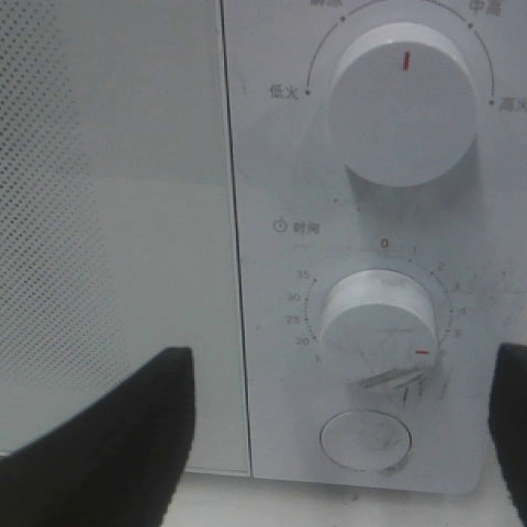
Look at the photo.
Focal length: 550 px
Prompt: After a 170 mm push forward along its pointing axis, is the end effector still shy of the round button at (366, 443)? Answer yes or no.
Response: no

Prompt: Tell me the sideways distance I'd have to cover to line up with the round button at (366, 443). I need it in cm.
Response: 1.0 cm to the right

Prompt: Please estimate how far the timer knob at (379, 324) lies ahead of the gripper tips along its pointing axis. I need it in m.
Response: 0.045 m

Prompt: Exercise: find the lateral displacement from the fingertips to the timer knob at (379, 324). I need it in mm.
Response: 12 mm to the right

